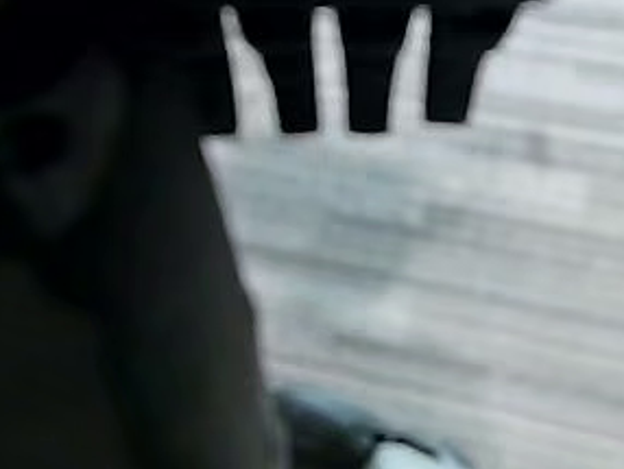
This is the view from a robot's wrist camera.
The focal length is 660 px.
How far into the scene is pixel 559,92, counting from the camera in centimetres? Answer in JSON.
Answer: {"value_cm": 60.7}
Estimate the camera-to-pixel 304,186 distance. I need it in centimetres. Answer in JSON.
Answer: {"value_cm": 62.2}
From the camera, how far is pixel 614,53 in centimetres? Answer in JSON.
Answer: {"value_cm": 60.8}
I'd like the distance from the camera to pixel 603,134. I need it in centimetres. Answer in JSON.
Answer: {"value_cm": 59.2}
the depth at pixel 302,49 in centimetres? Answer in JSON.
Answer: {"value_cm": 11.8}
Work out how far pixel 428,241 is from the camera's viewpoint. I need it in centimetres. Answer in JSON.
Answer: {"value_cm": 59.3}
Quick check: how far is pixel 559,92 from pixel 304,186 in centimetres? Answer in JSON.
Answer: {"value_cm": 26.3}
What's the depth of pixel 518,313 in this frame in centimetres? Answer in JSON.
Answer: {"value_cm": 56.7}
